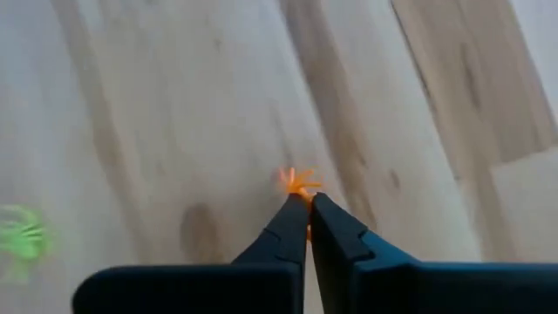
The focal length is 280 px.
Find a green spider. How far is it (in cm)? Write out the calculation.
Pixel: (26, 243)
Edges: (25, 207), (25, 282)
Apparent span = 282 - 207 = 75 px
Physical span ≈ 3.5 cm
Distance = focal length × physical span / apparent span = 280 × 3.5 / 75 = 13.1 cm
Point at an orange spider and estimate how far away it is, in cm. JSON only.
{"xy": [295, 182], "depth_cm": 12.0}
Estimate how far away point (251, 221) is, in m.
0.12
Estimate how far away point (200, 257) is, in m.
0.12
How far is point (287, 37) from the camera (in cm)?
12.2
